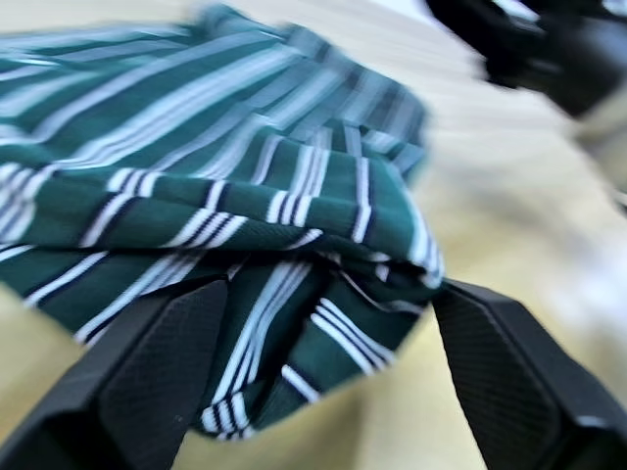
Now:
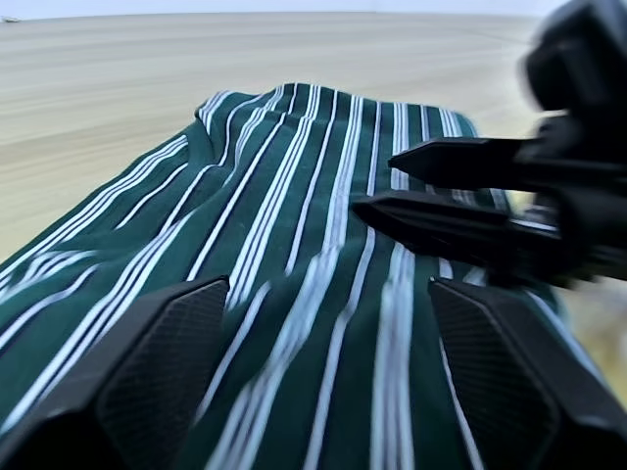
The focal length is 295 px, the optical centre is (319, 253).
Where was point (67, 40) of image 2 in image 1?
out of view
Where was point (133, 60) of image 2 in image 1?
out of view
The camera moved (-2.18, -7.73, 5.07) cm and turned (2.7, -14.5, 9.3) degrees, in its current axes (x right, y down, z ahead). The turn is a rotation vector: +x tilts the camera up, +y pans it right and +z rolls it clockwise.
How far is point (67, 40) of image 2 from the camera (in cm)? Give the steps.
Match in image 1: out of view, so can't triangulate
Estimated depth ≈ 36.1 cm
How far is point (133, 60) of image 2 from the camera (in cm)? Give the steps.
Match in image 1: out of view, so can't triangulate
Estimated depth ≈ 33.2 cm
